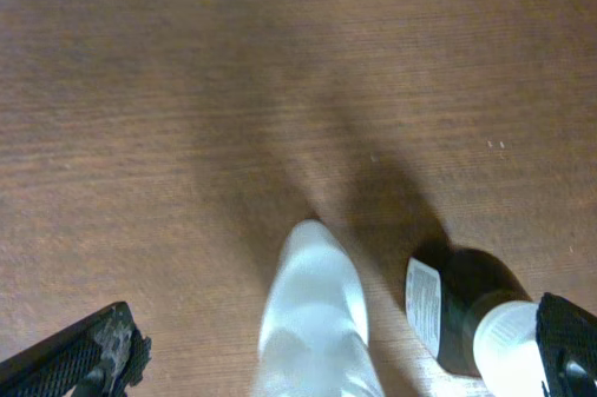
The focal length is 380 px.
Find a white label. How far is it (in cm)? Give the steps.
Position in the image: (424, 279)
Opposite edges: (423, 263), (423, 342)
Apparent size = 342 - 263 = 79 px
True size ≈ 3.6 cm
Distance from the camera = focal length * true size / apparent size = 380 * 3.6 / 79 = 17.3 cm
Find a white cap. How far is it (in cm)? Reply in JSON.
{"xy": [505, 348], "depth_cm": 11.4}
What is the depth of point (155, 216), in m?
0.20
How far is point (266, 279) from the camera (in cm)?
20.6
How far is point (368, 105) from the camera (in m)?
0.21
